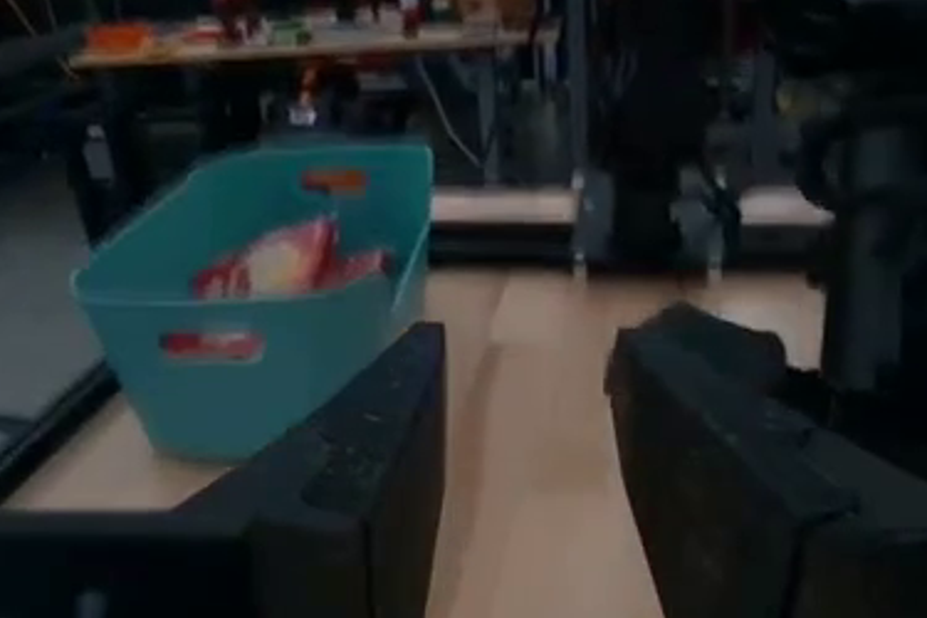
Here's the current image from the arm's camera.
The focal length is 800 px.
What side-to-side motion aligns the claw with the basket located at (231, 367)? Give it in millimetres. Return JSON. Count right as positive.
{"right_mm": -142}
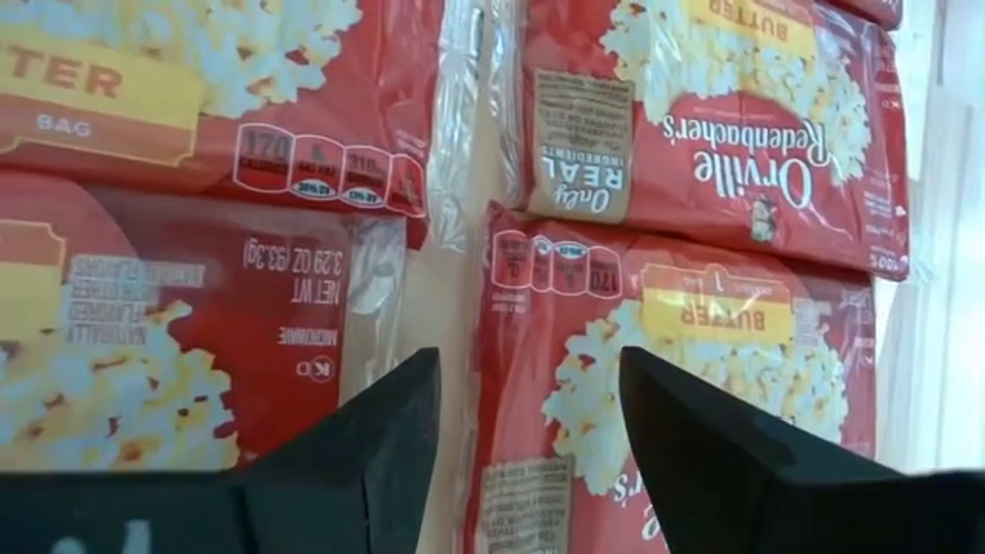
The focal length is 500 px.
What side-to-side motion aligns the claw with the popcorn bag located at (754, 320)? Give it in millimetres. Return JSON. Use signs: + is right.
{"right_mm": 73}
